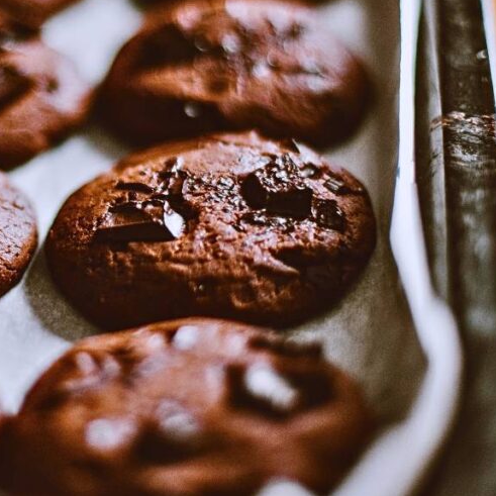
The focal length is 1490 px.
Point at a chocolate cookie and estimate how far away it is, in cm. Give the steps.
Position in the image: (187, 418)
Edges: (10, 430), (368, 408)
Size in pixels = sqrt((368 - 10)^2 + (430 - 408)^2) = 359 px
Real size ≈ 7.2 cm
Distance from the camera = focal length * real size / size in pixels = 1490 * 7.2 / 359 = 29.9 cm
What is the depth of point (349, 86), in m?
0.395
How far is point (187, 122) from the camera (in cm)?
39.1
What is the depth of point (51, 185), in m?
0.391
